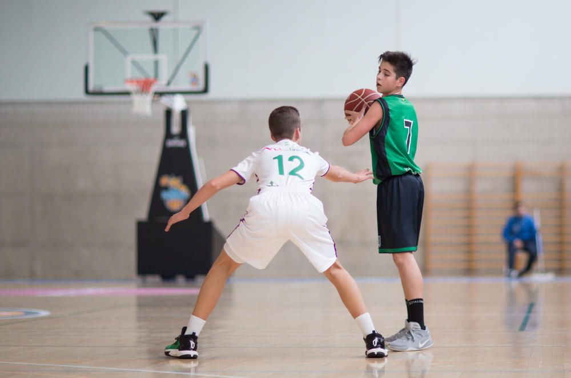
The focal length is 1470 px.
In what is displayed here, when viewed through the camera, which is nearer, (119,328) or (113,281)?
(119,328)

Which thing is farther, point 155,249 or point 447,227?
point 447,227

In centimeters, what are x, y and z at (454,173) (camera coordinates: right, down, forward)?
(360, -33, 3141)

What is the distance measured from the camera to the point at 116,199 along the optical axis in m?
32.5

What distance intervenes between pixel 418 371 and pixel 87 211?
26632mm

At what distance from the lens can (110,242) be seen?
3228cm

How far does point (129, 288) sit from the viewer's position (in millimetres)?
22016

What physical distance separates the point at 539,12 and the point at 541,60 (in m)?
1.02

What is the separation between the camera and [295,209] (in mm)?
7066

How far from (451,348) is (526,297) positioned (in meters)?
8.68

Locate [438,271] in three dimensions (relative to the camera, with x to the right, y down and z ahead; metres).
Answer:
(3.20, 1.73, 30.78)

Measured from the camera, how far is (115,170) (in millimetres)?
32656

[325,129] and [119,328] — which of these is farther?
[325,129]

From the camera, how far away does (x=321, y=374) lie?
20.8ft

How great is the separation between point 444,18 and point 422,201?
78.2 feet

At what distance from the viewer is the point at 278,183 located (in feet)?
23.8

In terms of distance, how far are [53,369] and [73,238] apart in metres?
26.0

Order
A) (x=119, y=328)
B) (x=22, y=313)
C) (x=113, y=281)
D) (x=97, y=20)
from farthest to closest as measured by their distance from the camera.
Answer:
(x=97, y=20), (x=113, y=281), (x=22, y=313), (x=119, y=328)

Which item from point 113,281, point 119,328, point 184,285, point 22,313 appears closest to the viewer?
point 119,328

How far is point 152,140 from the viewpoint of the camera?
1283 inches

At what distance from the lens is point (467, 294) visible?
1761 centimetres

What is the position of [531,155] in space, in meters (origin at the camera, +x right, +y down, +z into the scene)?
(5.22, -0.71, 31.20)

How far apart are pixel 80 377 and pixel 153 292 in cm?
1315
